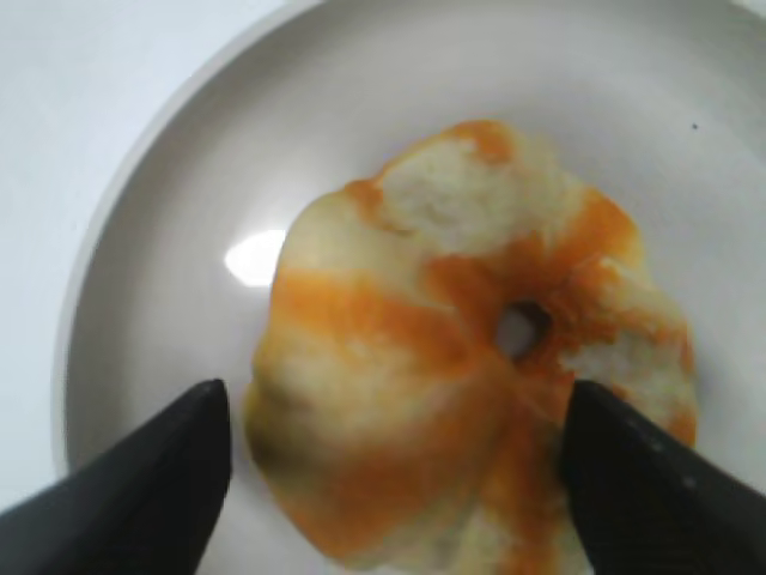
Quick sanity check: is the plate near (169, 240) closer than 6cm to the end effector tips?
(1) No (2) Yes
1

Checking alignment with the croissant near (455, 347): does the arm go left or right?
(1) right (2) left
1

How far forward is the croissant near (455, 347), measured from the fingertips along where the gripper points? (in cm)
0.7cm

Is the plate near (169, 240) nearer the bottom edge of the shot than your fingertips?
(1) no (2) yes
1

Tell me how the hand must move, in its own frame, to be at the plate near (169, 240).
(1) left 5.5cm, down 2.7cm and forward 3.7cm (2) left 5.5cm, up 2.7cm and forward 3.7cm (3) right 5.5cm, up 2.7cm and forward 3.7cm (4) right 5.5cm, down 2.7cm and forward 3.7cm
2

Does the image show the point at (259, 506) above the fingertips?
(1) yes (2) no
2

